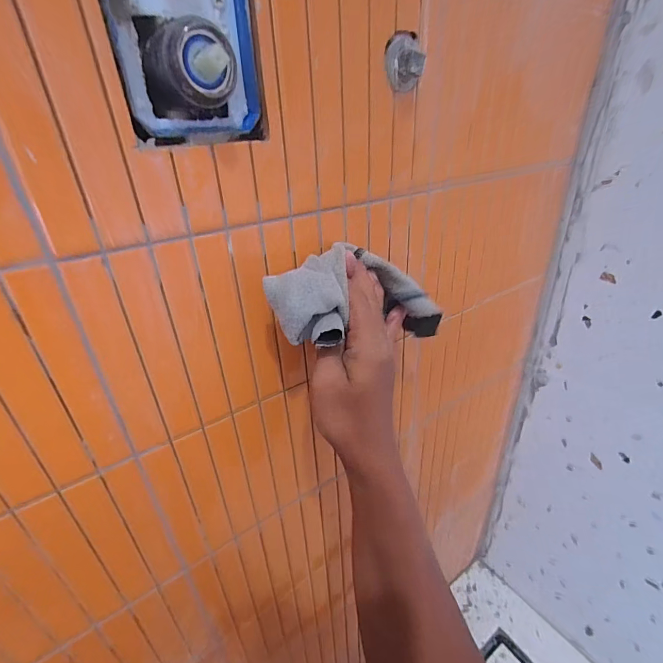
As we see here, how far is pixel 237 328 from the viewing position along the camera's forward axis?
0.916 ft

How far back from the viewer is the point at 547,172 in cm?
45.5

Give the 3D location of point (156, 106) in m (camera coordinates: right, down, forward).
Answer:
(-0.102, -0.131, 0.214)

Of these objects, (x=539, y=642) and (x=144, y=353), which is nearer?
(x=144, y=353)

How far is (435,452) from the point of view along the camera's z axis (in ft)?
1.836

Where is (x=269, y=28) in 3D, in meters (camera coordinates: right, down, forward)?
(-0.036, -0.178, 0.217)

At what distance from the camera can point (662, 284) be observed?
443 millimetres

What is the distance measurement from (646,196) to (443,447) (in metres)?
0.413

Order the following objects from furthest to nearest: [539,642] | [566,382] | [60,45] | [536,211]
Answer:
[539,642] > [566,382] > [536,211] > [60,45]

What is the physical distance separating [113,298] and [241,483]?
207mm

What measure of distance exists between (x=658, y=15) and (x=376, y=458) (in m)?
0.523

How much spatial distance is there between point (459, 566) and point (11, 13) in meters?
1.071

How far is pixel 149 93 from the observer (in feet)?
0.690

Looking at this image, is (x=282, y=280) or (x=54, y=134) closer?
(x=54, y=134)

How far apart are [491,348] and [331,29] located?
446mm

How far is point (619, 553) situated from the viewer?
608mm

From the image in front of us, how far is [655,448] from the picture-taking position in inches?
19.99

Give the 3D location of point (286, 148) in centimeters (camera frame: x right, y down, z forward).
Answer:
(-3.1, -12.4, 24.9)

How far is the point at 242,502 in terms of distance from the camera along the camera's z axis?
0.352 m

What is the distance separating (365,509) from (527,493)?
604 mm

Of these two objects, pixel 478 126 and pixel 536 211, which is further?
pixel 536 211

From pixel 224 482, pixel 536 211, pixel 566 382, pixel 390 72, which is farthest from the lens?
pixel 566 382

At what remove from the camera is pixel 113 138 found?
0.193 m
